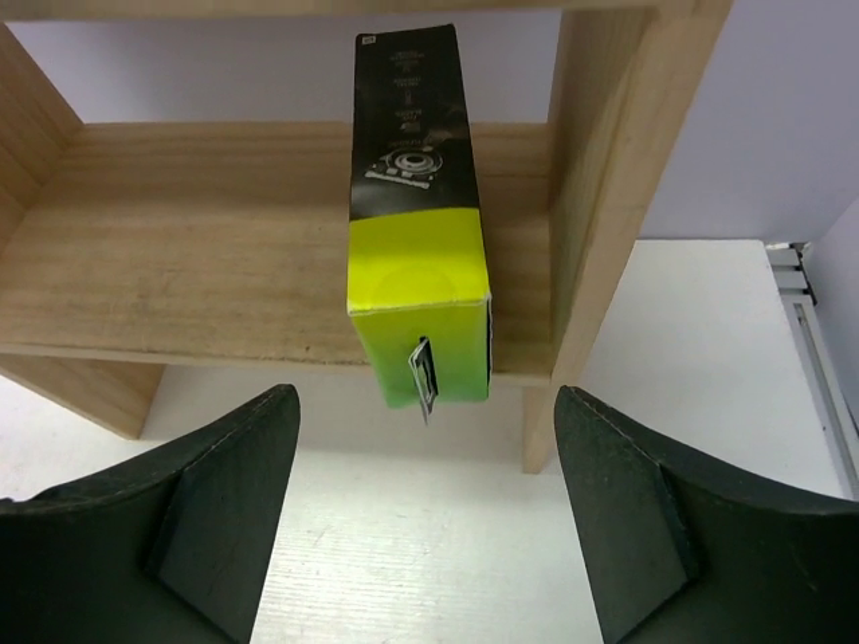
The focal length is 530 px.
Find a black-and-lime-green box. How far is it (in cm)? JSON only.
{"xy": [419, 278], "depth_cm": 20.0}
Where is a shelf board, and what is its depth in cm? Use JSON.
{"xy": [177, 244], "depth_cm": 35.0}
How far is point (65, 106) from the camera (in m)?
0.40
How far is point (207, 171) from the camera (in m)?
0.38
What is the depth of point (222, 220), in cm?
35.6
